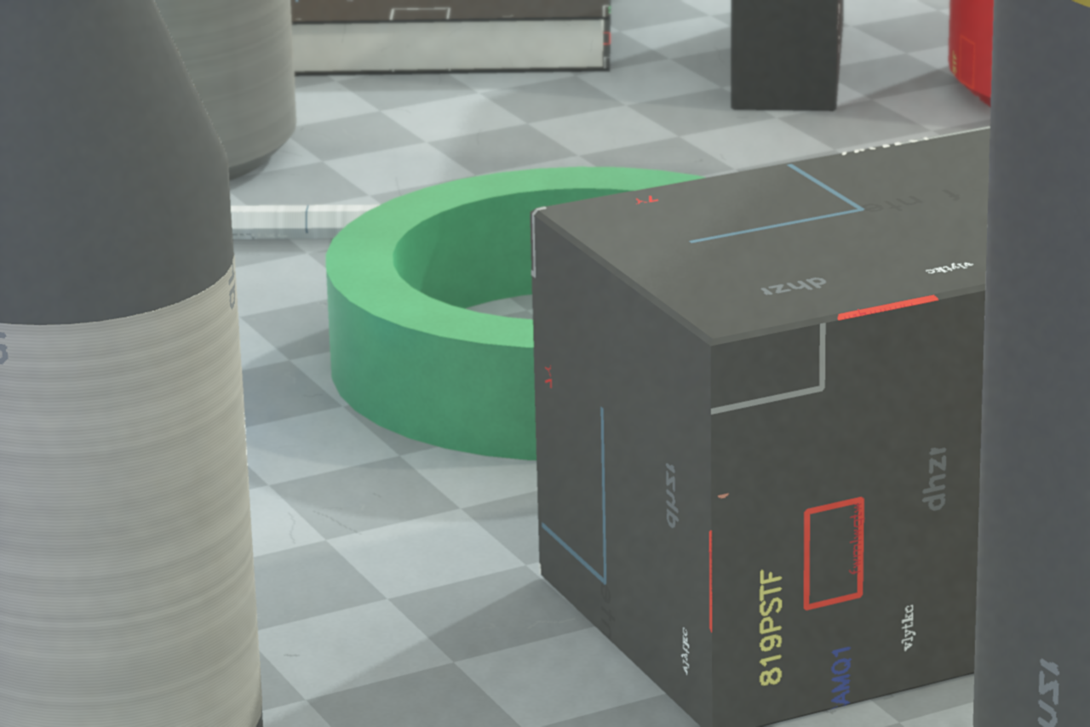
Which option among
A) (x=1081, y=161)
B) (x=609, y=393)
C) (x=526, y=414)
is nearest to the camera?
(x=1081, y=161)

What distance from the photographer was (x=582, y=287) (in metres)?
0.583

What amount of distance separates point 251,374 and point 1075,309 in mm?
310

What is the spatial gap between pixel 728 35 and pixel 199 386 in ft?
1.417

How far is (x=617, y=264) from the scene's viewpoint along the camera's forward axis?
1.875ft

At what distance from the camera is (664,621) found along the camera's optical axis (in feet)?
1.892

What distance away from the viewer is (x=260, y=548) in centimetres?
63.9

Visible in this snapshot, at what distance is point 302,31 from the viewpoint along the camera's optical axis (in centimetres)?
89.5

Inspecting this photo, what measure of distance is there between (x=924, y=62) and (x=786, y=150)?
0.254 ft

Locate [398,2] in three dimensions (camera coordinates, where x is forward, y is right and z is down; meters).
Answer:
(0.906, -0.038, -0.095)

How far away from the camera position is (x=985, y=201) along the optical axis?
595mm

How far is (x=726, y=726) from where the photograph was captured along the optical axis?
568 millimetres

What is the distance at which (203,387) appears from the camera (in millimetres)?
513

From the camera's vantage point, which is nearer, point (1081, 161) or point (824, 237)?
point (1081, 161)

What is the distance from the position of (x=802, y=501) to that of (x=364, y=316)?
0.150 meters

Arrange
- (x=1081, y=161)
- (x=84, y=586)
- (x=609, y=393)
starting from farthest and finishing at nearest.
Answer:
(x=609, y=393)
(x=84, y=586)
(x=1081, y=161)

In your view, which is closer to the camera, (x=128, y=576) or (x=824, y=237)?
(x=128, y=576)

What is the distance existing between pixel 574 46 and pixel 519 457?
244 mm

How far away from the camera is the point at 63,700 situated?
52.2 cm

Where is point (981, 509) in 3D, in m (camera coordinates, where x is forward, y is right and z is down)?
(0.473, 0.060, 0.020)

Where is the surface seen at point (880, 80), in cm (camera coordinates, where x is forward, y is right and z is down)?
(88.4, 8.6, -7.3)

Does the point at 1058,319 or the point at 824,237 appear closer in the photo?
the point at 1058,319

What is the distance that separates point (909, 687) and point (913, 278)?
0.234ft
